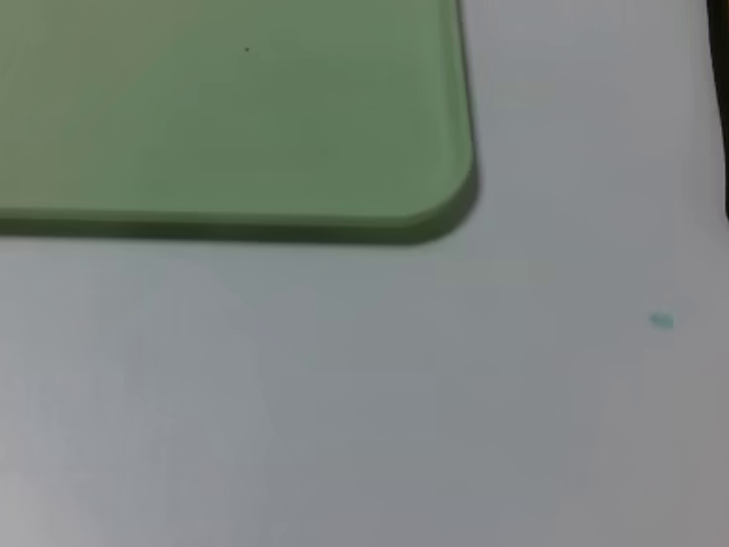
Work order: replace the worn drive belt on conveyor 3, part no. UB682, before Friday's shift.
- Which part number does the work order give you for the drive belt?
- The part number for the drive belt is UB682.
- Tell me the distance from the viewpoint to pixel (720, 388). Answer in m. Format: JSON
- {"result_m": 0.397}
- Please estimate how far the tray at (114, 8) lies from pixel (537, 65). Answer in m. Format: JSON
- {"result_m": 0.174}
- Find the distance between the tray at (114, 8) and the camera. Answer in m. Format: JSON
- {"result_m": 0.451}
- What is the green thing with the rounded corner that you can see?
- A flat green tray or board
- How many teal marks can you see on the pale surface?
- One
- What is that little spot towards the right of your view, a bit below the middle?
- A small teal smudge
